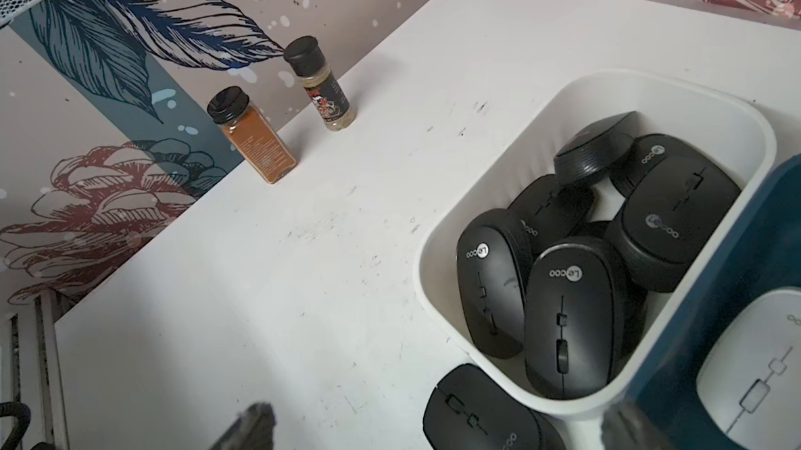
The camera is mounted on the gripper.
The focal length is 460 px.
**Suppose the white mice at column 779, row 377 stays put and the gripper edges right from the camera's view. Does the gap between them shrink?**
yes

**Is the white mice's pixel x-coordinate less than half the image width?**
no

